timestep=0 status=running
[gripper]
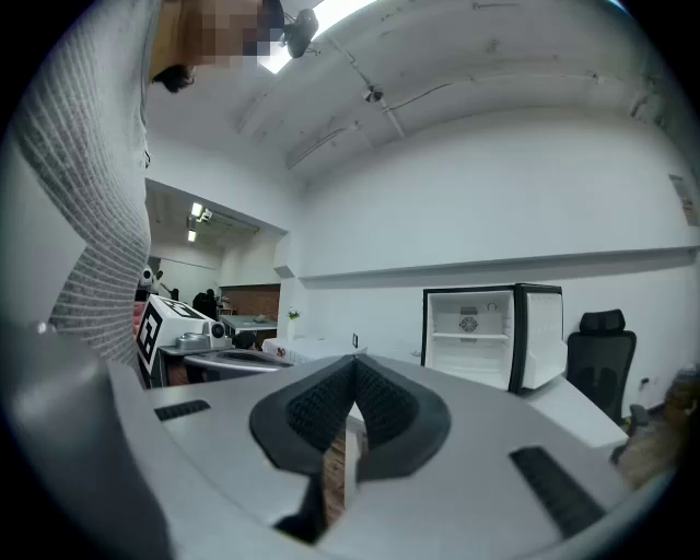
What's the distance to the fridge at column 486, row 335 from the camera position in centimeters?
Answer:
63 cm
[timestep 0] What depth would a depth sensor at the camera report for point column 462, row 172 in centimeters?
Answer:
115 cm
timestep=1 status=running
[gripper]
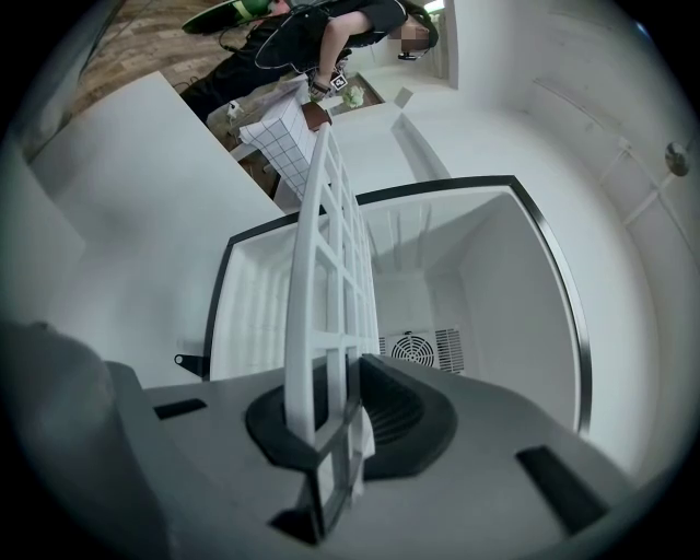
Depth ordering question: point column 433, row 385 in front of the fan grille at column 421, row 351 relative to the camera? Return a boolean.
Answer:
true
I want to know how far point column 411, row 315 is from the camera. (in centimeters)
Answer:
32 cm
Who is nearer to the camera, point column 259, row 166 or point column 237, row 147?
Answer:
point column 237, row 147
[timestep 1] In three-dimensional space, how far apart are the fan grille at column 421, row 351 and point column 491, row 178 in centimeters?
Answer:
30 cm
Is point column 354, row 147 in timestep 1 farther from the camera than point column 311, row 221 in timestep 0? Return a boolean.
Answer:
false
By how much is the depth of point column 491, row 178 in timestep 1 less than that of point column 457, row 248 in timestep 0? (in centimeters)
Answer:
98 cm
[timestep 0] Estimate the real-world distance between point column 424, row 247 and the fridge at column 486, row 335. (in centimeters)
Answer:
85 cm
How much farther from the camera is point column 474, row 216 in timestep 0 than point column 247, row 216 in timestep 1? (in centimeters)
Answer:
74 cm
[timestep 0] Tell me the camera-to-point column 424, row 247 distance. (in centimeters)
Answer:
130 cm
